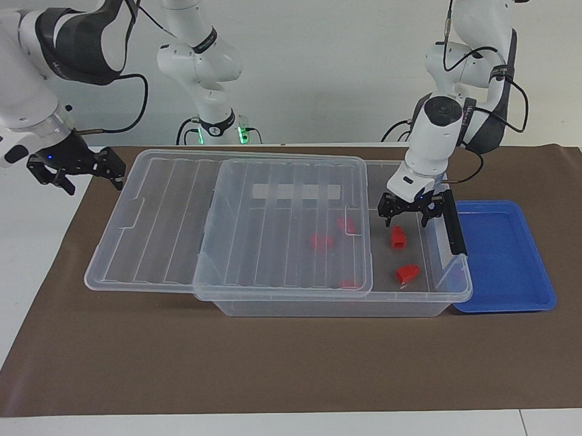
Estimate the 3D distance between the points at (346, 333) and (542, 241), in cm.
61.3
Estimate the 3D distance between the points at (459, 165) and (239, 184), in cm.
70.8
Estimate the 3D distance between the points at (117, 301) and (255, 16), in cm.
119.3
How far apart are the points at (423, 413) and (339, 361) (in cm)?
20.7
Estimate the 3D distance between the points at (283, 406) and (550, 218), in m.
0.894
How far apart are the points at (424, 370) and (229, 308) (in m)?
0.480
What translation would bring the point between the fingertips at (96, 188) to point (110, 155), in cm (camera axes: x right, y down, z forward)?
7.2, -5.3, -7.3
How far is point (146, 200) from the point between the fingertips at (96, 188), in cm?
13.4
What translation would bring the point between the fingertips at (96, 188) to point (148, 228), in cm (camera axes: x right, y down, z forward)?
6.3, 8.4, 8.4
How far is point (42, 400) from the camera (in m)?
0.786
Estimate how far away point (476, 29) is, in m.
0.749
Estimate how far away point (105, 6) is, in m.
0.554
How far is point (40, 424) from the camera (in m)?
0.758
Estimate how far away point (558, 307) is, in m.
0.921
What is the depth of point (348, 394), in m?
0.805
